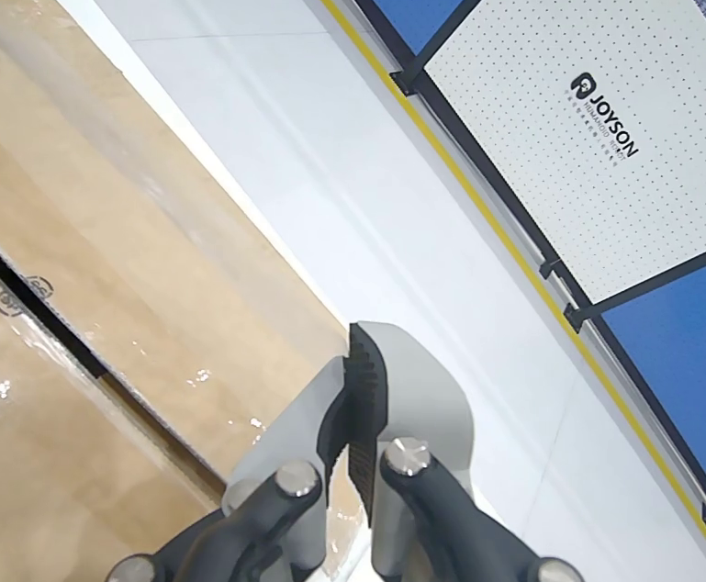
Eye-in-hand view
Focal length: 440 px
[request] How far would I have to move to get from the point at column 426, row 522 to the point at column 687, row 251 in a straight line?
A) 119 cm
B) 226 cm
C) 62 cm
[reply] B
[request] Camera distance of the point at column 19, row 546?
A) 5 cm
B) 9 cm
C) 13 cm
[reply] C
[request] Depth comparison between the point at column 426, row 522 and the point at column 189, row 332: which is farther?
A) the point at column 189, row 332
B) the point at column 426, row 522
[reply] A
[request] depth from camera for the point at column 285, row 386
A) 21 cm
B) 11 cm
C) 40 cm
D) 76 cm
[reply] A
